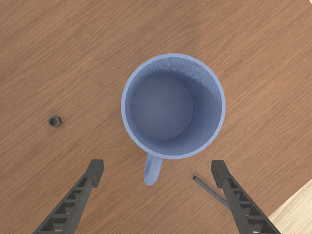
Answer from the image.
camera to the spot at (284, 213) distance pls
roughly 26.7 centimetres

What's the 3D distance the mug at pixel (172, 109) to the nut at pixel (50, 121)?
roughly 14.8 centimetres

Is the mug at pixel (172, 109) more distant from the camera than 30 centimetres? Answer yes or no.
no

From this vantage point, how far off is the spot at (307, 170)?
roughly 26.8 centimetres

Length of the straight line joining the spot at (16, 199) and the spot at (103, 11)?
roughly 25.2 centimetres

